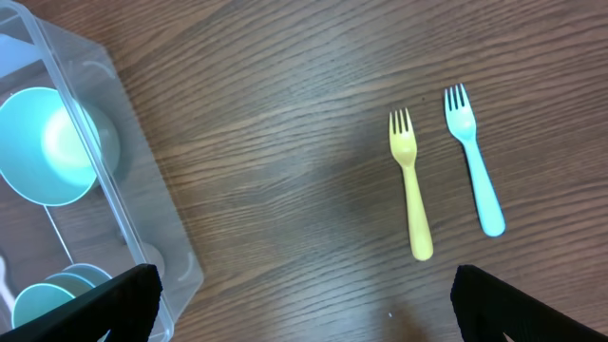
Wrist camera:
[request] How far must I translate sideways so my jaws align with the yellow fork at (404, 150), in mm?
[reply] The side-to-side move that centers the gripper on the yellow fork at (404, 150) is 102 mm to the right.
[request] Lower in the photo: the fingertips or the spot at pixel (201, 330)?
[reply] In the photo, the spot at pixel (201, 330) appears lower than the fingertips.
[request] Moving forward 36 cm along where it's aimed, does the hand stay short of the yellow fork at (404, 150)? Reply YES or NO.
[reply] NO
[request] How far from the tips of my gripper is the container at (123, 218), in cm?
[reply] Measured at the fingertips, my distance to the container at (123, 218) is 22.0 cm.
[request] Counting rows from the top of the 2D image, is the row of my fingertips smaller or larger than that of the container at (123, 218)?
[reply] The row number is larger for the fingertips.
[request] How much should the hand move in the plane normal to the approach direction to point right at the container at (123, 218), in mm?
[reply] The in-plane displacement from the gripper axis to the container at (123, 218) amounts to 150 mm to the left and 73 mm down.
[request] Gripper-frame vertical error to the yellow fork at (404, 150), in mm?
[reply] The up/down move of the end effector in its own frame that lines it up with the yellow fork at (404, 150) is 40 mm down.
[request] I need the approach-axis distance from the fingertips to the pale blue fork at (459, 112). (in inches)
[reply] The axial distance from the jaws to the pale blue fork at (459, 112) is 8.8 in.
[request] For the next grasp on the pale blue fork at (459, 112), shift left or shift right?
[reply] For alignment with the pale blue fork at (459, 112), the direction of travel is right.
